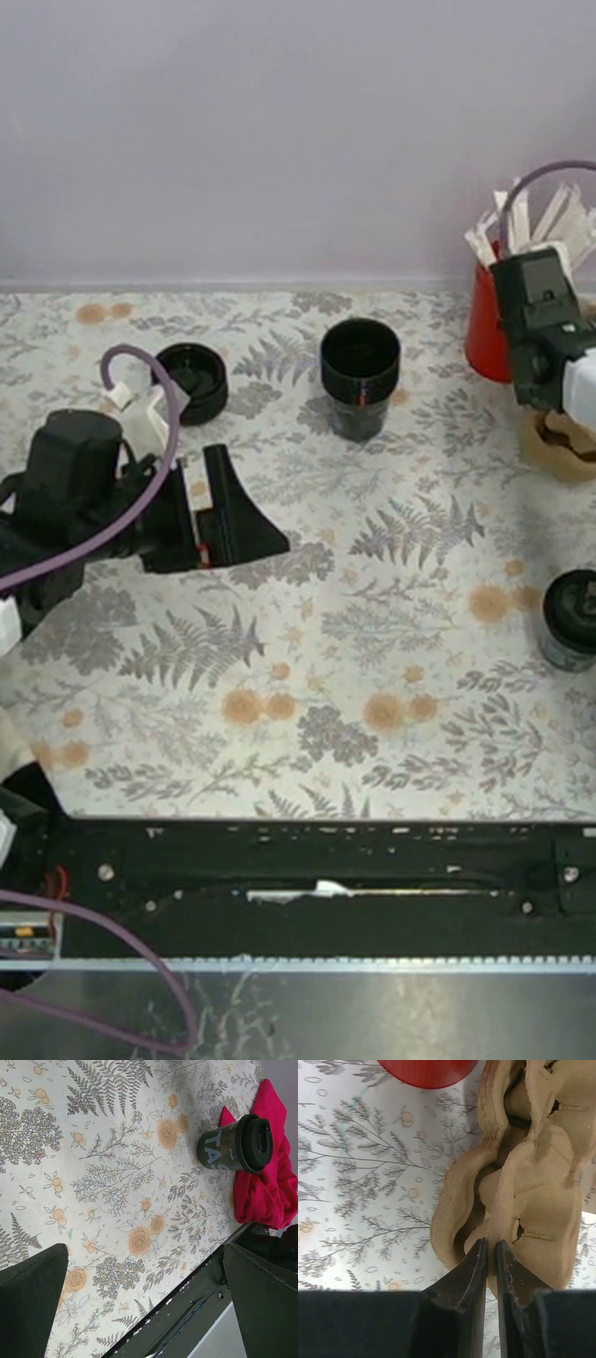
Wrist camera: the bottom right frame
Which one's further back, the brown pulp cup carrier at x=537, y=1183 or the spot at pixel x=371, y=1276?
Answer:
the spot at pixel x=371, y=1276
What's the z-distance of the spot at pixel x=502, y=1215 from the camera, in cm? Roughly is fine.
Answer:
14 cm
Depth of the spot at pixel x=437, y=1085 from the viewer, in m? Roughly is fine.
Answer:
0.25 m
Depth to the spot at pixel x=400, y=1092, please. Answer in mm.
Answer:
251 mm
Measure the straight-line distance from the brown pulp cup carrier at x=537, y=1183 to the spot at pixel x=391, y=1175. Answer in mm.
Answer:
147 mm
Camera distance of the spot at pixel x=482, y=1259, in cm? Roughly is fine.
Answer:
11 cm
